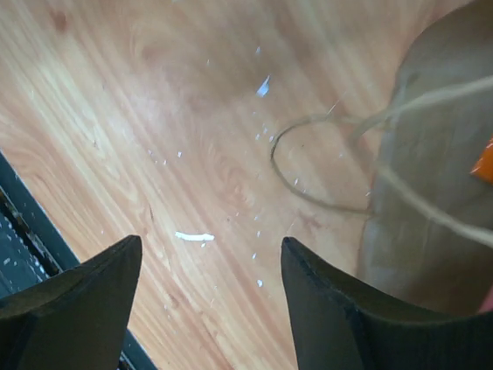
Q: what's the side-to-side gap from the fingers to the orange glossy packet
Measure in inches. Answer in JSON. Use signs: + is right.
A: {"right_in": 8.1}
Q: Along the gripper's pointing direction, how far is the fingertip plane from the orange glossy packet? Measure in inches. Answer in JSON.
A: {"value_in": 3.9}
